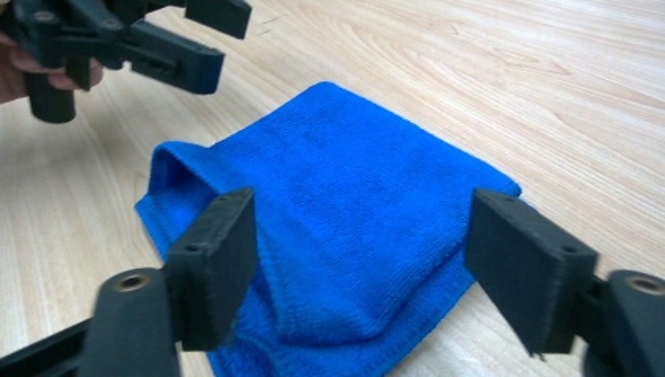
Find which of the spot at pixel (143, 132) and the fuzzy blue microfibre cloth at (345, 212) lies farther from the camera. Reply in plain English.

As for the spot at pixel (143, 132) and the fuzzy blue microfibre cloth at (345, 212), the farther away is the spot at pixel (143, 132).

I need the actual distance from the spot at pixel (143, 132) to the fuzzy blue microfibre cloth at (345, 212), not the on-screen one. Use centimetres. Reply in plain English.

A string stretched from the spot at pixel (143, 132) to the fuzzy blue microfibre cloth at (345, 212) would measure 18.2 cm.

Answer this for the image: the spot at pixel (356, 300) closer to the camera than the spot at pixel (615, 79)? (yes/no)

Yes.

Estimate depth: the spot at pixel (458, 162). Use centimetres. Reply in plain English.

The camera sees the spot at pixel (458, 162) at a depth of 16.9 cm.

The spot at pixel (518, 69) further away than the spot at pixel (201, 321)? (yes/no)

Yes.

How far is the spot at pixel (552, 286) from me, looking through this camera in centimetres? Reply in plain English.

The camera depth at the spot at pixel (552, 286) is 6.5 cm.

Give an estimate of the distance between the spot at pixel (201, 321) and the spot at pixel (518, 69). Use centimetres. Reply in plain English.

From the spot at pixel (201, 321) to the spot at pixel (518, 69) it is 28.0 cm.

